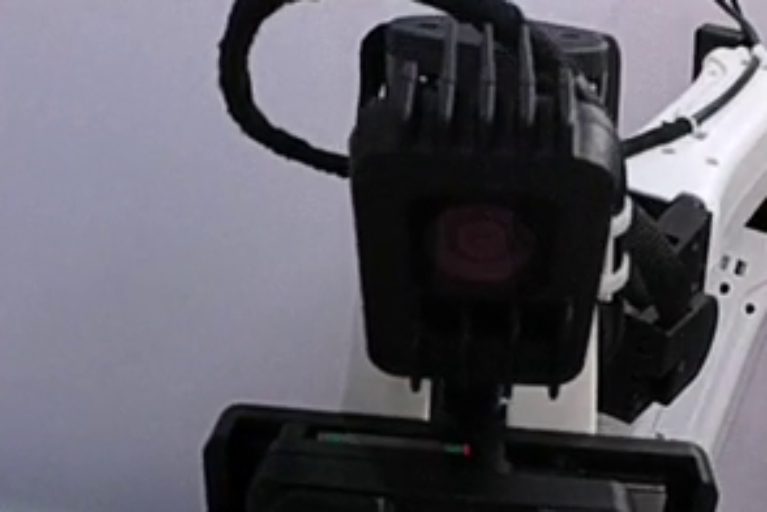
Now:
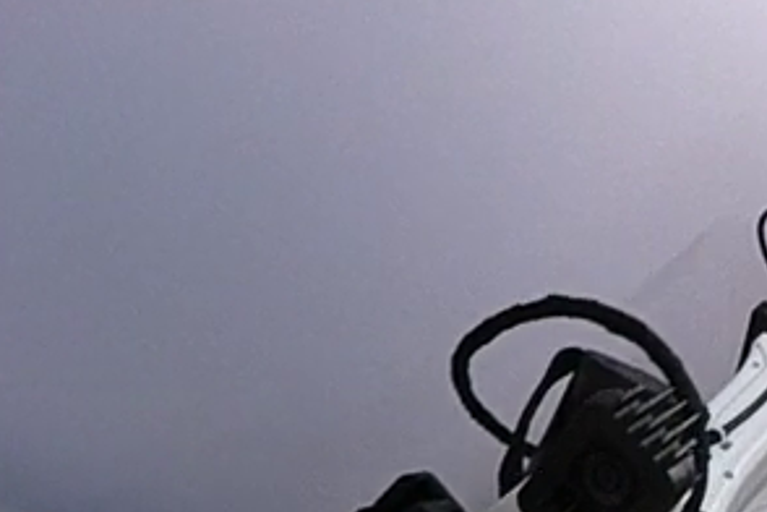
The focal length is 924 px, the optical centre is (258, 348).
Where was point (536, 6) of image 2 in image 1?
out of view
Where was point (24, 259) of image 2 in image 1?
out of view
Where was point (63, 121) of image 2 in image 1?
out of view
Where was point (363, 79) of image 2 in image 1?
out of view
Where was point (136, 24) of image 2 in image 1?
out of view
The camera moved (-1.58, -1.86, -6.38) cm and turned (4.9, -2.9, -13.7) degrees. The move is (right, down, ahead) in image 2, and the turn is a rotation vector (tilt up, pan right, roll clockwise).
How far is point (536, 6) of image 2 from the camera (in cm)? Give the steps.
In image 1: out of view, so can't triangulate
Depth by eye ≈ 63.1 cm
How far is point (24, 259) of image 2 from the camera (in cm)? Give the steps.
In image 1: out of view, so can't triangulate
Depth by eye ≈ 79.9 cm
